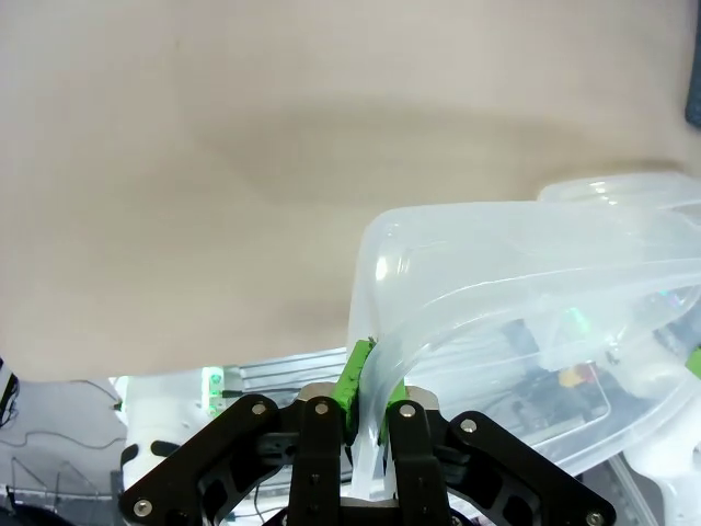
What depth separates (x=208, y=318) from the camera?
38.6cm

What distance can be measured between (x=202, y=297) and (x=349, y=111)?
0.727 feet

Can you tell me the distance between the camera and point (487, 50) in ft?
0.923

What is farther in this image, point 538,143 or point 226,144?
point 538,143

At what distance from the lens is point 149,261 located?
333 millimetres

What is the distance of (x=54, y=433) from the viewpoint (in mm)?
1725

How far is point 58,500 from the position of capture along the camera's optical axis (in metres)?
2.026

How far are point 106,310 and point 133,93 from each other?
0.726 feet

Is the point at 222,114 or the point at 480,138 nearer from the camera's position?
the point at 222,114

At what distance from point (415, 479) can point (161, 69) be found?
0.963 ft

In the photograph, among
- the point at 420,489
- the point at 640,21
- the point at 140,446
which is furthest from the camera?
the point at 140,446

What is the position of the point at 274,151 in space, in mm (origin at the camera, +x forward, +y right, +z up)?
(301, -60, 92)

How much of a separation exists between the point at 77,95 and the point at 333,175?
0.731 ft

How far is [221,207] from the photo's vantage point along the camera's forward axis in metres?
0.320

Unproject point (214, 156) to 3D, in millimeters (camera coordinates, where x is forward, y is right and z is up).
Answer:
(292, -107, 89)

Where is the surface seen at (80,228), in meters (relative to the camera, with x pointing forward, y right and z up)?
(0.296, -0.241, 0.036)

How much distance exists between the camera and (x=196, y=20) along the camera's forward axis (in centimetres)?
22.7

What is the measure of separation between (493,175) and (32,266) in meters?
0.461

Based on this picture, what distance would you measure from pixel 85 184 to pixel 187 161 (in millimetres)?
94

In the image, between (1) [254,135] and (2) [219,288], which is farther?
(2) [219,288]

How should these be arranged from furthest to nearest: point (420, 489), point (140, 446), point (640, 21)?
point (140, 446) → point (640, 21) → point (420, 489)

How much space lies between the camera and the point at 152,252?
329 millimetres

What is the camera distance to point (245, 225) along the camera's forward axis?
0.334 meters
